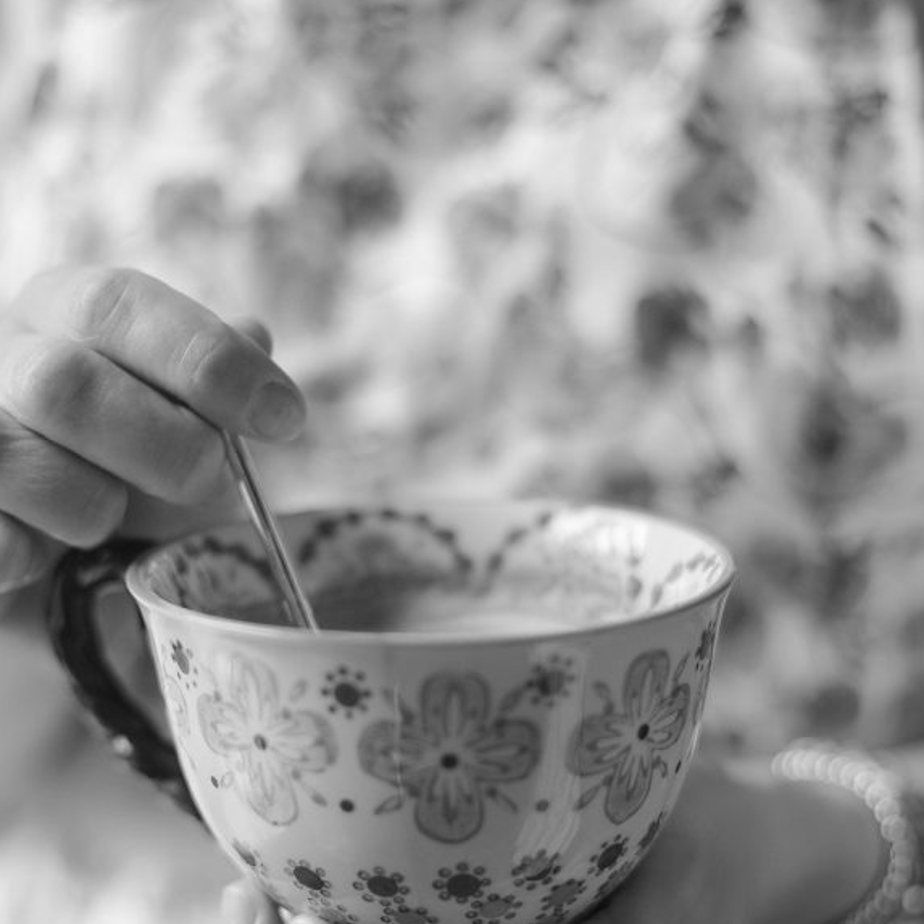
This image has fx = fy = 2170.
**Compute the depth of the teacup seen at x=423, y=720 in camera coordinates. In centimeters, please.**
32.5 centimeters

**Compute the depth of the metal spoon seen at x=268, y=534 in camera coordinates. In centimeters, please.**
37.0 centimeters

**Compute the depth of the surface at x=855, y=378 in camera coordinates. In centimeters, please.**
54.0 centimeters

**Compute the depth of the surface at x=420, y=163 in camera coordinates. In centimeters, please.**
54.5 centimeters

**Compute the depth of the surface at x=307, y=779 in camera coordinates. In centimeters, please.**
33.4 centimeters

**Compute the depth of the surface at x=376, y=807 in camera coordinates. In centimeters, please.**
33.3 centimeters

